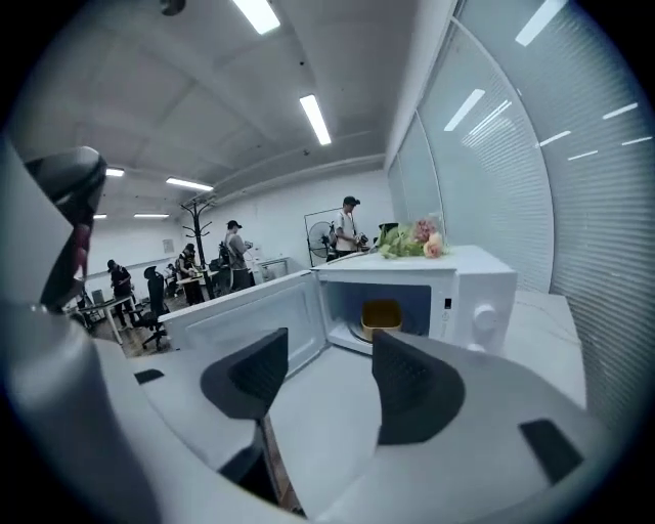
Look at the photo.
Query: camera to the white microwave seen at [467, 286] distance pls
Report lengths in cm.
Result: approximately 21.8 cm
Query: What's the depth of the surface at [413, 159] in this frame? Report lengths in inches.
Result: approximately 73.9 in
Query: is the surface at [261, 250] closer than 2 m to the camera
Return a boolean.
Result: false
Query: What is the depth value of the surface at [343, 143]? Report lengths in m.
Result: approximately 3.675 m
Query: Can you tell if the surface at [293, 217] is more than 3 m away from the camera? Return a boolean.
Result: true
